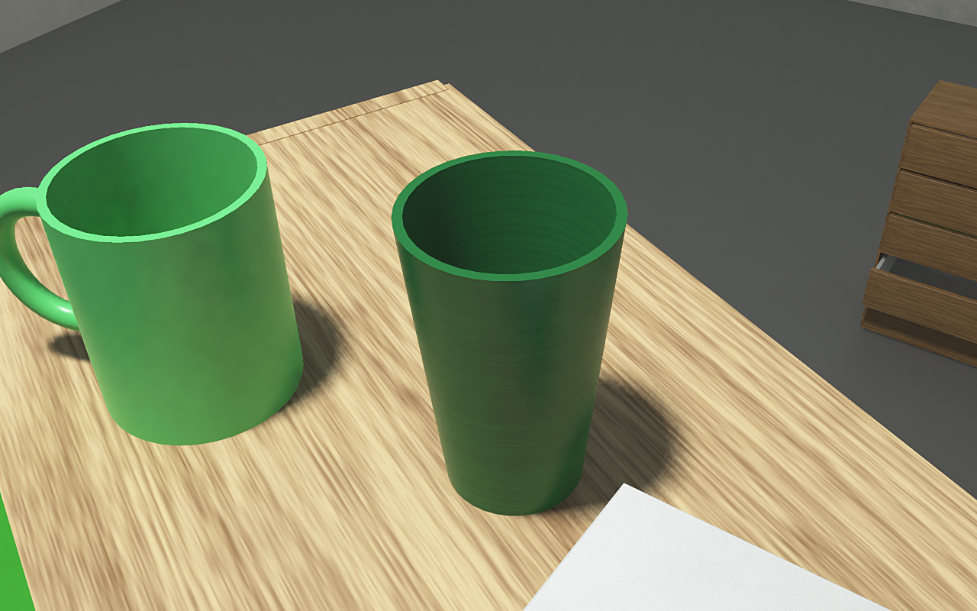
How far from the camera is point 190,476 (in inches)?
13.98

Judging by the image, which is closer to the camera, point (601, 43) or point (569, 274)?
point (569, 274)

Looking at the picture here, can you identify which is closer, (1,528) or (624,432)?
(624,432)

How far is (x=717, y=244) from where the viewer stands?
2.673m

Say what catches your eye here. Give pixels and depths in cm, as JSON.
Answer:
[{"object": "cup", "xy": [511, 328], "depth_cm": 27.9}]

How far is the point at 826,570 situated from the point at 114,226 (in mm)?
264

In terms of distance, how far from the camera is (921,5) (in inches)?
145.34

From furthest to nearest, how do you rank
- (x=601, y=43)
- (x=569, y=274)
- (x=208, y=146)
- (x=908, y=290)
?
(x=601, y=43), (x=908, y=290), (x=208, y=146), (x=569, y=274)

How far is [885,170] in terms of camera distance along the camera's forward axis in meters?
2.919

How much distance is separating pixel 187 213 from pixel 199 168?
0.068 ft

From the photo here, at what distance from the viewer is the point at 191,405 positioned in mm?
355

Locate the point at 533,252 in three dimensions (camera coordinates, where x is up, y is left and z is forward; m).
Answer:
(0.017, -0.014, 0.332)

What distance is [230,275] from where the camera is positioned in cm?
33.5

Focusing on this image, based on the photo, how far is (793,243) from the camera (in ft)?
8.744

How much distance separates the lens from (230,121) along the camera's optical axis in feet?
10.685

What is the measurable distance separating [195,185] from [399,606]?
0.554 feet

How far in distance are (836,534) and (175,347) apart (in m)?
0.216

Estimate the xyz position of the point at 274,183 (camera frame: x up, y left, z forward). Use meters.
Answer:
(0.057, 0.101, 0.500)
